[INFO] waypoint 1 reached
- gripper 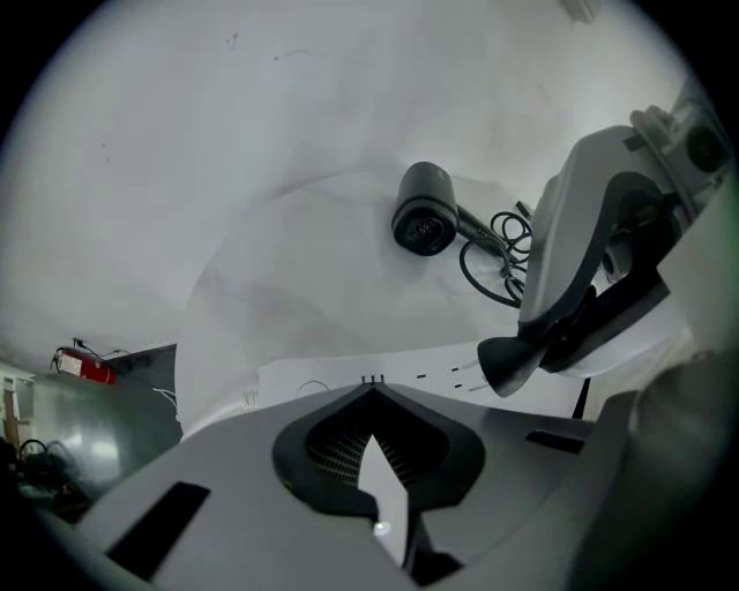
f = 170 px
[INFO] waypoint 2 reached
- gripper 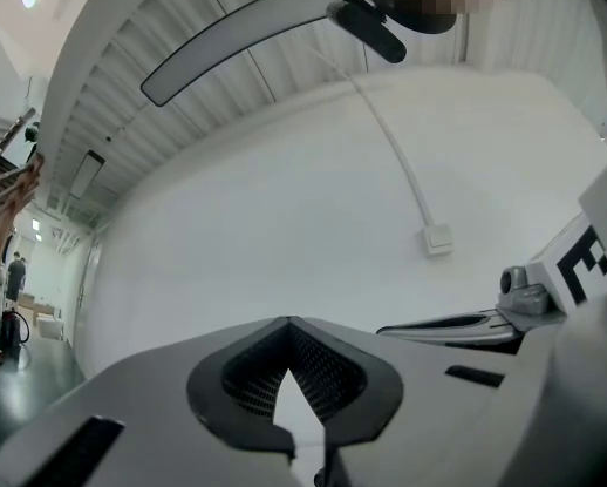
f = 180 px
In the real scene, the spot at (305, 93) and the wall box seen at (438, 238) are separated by 120 centimeters, point to point.
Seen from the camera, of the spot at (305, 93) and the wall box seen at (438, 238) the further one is the spot at (305, 93).
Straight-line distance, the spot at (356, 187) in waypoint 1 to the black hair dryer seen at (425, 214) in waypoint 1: 14 centimeters.
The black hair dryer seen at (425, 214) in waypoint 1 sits 16 centimeters from the camera.
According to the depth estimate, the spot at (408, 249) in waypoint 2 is 52 centimeters from the camera.
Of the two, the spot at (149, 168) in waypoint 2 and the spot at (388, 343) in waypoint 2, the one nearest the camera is the spot at (388, 343) in waypoint 2.
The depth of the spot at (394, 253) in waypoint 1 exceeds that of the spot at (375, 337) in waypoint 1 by 4 centimeters.
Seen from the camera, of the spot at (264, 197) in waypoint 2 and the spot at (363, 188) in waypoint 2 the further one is the spot at (264, 197) in waypoint 2.
